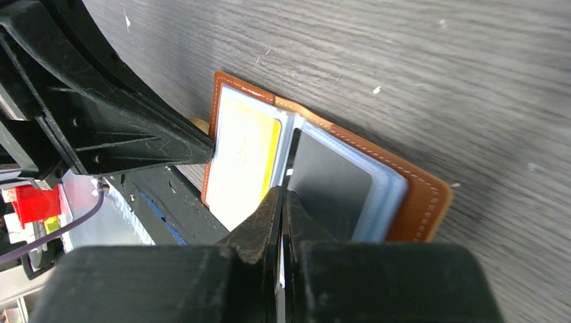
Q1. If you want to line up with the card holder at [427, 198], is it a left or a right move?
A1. right

